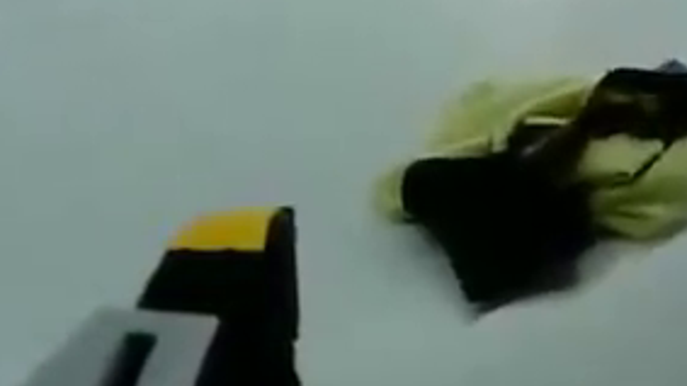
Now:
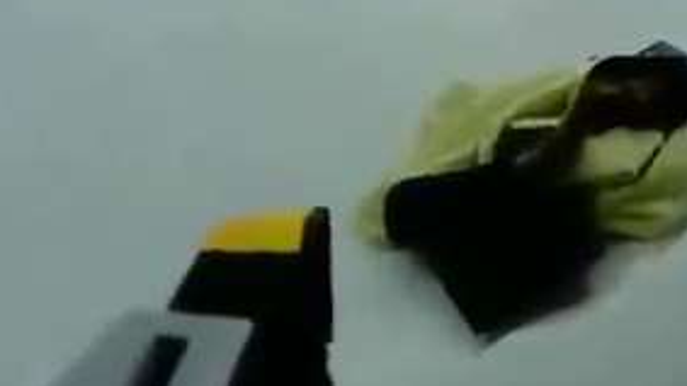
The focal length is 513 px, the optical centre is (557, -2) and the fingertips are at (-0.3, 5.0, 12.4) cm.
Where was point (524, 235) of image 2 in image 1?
[524, 220]
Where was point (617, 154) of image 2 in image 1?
[617, 156]
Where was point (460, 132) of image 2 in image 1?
[477, 122]
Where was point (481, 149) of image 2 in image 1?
[496, 138]
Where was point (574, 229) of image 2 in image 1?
[571, 221]
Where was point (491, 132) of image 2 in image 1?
[506, 125]
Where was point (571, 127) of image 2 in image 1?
[577, 128]
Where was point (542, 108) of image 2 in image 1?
[554, 108]
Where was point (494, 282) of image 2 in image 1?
[491, 261]
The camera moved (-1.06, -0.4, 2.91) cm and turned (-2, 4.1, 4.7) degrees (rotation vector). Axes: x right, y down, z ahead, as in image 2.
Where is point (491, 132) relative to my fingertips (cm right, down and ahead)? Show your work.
In image 1: (506, 125)
Lens distortion: small
With the camera's turn undone = (506, 125) rotated by (2, -4.1, -4.7) degrees = (479, 112)
Shift in y = 112 - 132 = -20 px
Pixels from centre = 112 - (-2) = 114 px
Depth = (focal length · move down - pixels from centre · move ahead) / shift = (513 · (-0.4) - 114 · 2.91) / (-20) = (-205.2 - 331.74) / (-20) = -536.94 / (-20) = 26.8 cm
Right of the camera ≈ -3.6 cm
Down from the camera ≈ 7.2 cm
From the fingertips = (right, down, depth) - fingertips = (-3.6, 7.2, 26.8) - (-0.3, 5.0, 12.4) = (-3.3, 2.2, 14.4) cm
Is that point where the fingertips would close? no
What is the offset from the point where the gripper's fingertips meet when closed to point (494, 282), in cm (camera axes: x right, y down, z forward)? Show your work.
In image 1: (491, 261)
Lens distortion: too large to triangulate
Estimated depth ≈ 22.4 cm
Right of the camera ≈ -3.1 cm
Down from the camera ≈ 14.0 cm
From the fingertips = (right, down, depth) - fingertips = (-3.1, 14.0, 22.4) - (-0.3, 5.0, 12.4) = (-2.8, 9.0, 10.0) cm
Is that point where the fingertips would close? no
